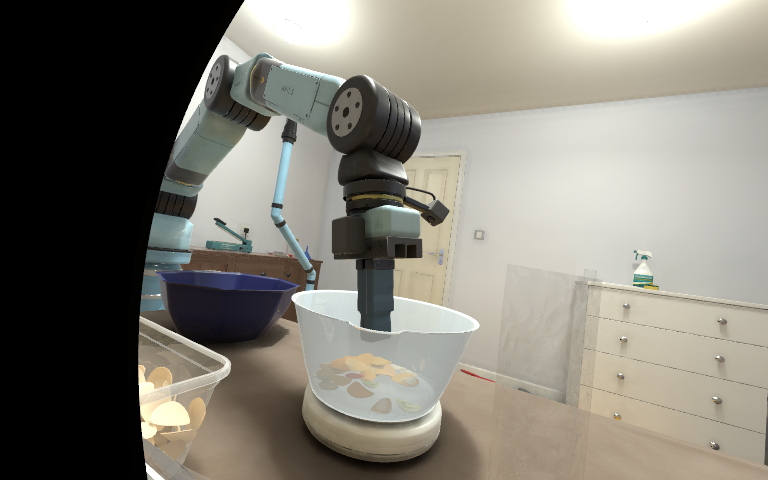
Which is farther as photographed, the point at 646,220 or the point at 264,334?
the point at 646,220

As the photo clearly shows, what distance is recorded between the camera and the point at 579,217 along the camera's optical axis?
87.60 inches

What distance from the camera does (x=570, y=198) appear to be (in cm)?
226.8

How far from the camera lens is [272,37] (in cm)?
206.3

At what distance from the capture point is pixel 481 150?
2626 millimetres

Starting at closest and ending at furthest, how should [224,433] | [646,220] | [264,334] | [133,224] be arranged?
[133,224]
[224,433]
[264,334]
[646,220]

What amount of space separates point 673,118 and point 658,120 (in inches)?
3.26

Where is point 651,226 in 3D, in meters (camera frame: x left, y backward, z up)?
(-1.938, -2.028, 0.098)

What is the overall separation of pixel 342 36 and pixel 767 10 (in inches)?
90.19

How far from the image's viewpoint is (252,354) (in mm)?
452

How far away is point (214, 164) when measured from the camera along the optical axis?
730 millimetres

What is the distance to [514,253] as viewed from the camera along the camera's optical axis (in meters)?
2.40

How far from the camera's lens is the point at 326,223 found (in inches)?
130.09

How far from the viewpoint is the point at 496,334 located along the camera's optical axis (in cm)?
237.7

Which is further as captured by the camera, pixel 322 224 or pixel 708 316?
pixel 322 224

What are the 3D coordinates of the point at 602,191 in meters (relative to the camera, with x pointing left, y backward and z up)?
(-1.702, -2.181, 0.378)

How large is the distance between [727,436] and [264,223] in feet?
10.93

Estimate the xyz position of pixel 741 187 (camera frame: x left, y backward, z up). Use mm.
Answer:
(-2369, -1855, 348)

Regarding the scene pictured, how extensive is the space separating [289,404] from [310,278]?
85.4cm

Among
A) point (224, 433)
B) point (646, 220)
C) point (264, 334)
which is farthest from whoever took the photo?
point (646, 220)

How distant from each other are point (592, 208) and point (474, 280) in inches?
42.20

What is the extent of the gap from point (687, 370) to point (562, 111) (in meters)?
2.00

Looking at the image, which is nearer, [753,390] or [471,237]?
[753,390]
